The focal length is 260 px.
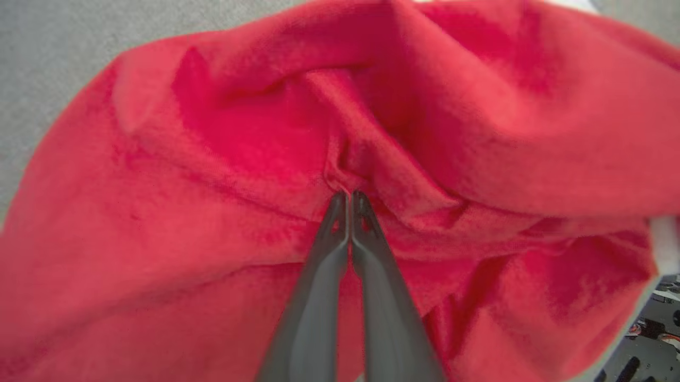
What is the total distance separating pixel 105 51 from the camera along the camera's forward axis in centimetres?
11.9

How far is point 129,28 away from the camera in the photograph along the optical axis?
12.2 centimetres

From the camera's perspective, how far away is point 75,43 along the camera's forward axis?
118 mm

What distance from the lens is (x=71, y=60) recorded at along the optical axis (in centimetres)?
11.7

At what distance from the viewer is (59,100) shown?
0.11 metres
